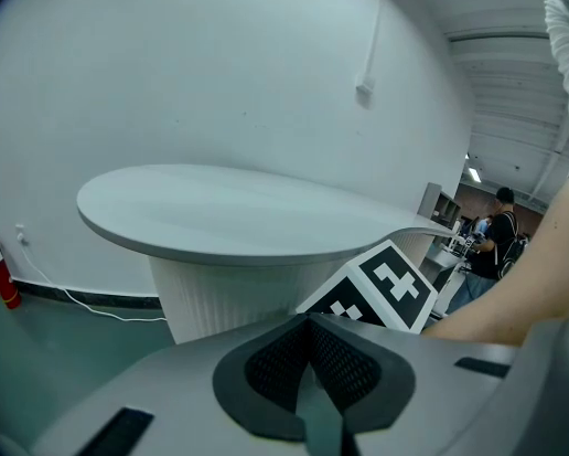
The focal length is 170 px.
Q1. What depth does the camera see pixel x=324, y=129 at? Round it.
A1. 28 inches

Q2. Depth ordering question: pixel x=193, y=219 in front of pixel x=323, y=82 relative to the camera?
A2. yes

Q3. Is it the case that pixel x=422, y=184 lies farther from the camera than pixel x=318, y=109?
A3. yes

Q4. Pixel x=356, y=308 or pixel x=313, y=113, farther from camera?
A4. pixel x=313, y=113

